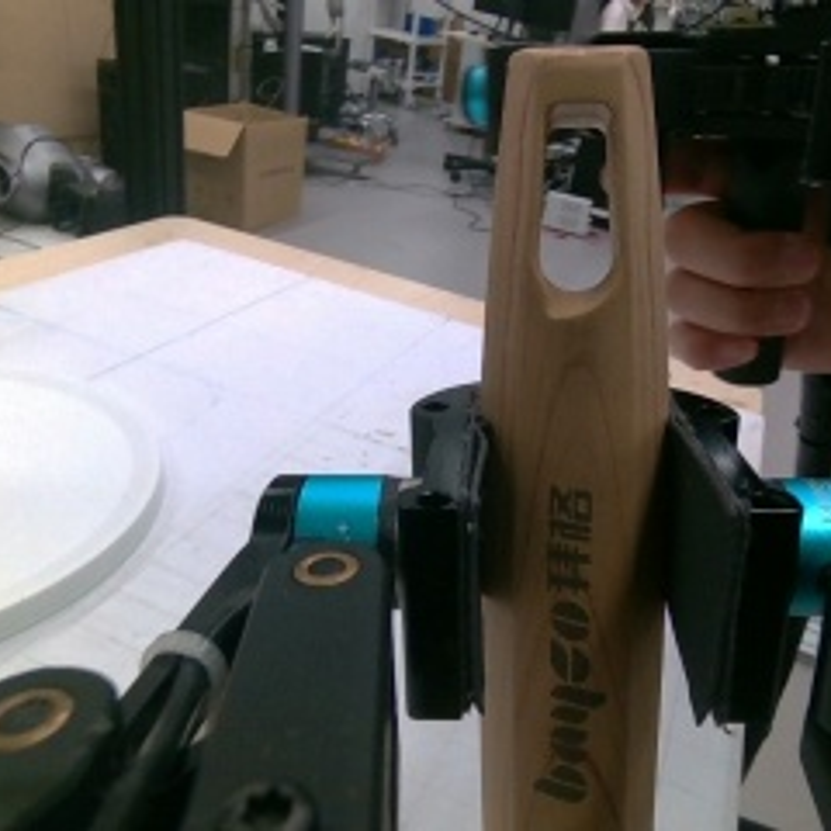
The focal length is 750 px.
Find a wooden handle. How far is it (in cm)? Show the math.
Pixel: (573, 389)
Edges: (496, 439), (659, 439)
Size in the image = 659 - 496 = 163 px
Real size: about 1.7 cm
Distance = focal length * real size / size in the image = 750 * 1.7 / 163 = 7.8 cm
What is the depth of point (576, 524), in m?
0.079
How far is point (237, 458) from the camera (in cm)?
38.2
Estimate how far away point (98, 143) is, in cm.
297.6
